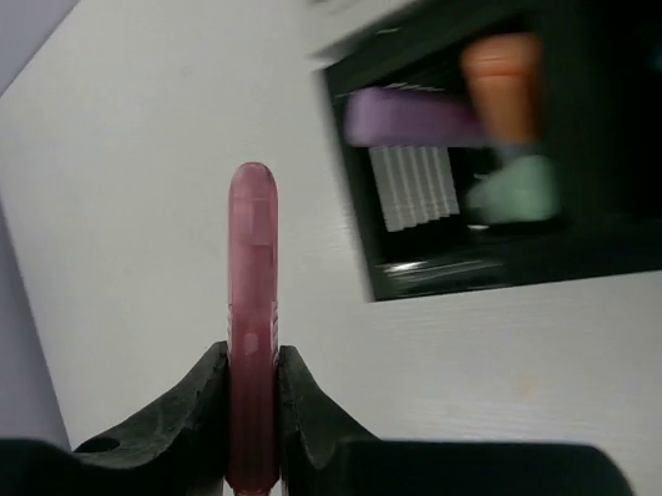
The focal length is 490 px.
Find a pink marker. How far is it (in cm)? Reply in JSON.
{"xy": [253, 471], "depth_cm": 4.2}
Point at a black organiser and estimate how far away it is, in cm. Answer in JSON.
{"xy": [602, 44], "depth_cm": 14.4}
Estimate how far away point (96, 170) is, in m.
0.606
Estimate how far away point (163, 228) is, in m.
0.537
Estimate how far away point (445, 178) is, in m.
0.203
